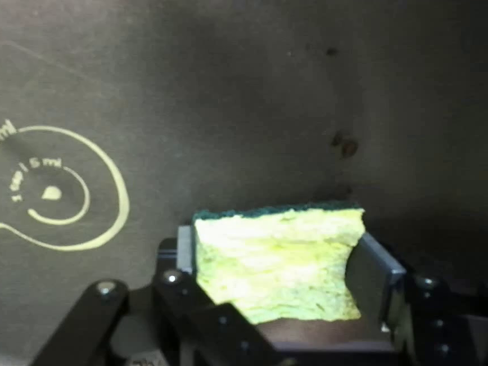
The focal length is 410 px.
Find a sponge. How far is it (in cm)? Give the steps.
Pixel: (272, 251)
Edges: (278, 206), (283, 317)
Size in pixels = sqrt((283 - 278)^2 + (317 - 206)^2) = 111 px
Physical size ≈ 4.4 cm
Distance = focal length * physical size / size in pixels = 410 * 4.4 / 111 = 16.3 cm
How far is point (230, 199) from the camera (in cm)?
16.2
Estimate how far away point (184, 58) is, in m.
0.132
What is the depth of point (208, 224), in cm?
15.1
